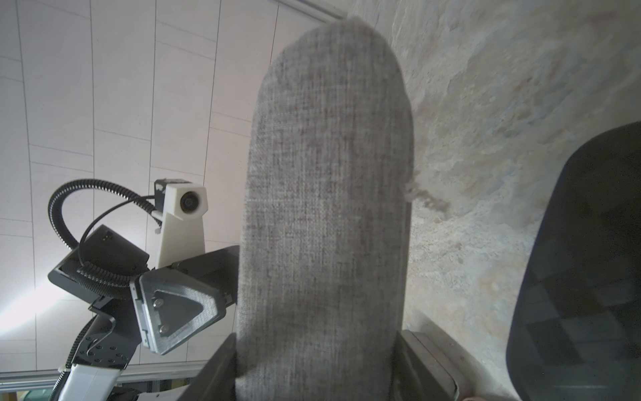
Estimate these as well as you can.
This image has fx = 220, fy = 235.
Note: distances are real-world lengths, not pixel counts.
Question: how far between point (x=328, y=338) and point (x=315, y=240)
Use a full sentence.
Answer: Measured point to point, point (x=328, y=338) and point (x=315, y=240) are 30 mm apart.

Question: Less than 100 mm between the lens and point (x=431, y=201)? (yes/no)
Answer: no

Question: Distance to point (x=51, y=332) exceeds distance to point (x=529, y=304) by how much? Use a full sentence.
Answer: Point (x=51, y=332) is farther from the camera than point (x=529, y=304) by 489 mm.

Question: Measured from the camera, is point (x=525, y=224) farther than point (x=201, y=148)? (yes/no)
Answer: no

Question: Could you estimate how far point (x=328, y=338) is from the camera? Use a full sentence.
Answer: Point (x=328, y=338) has a depth from the camera of 72 mm.

Question: Estimate the distance between the camera and point (x=315, y=240). Use a full sentence.
Answer: Along the camera's viewing axis, point (x=315, y=240) is 69 mm out.

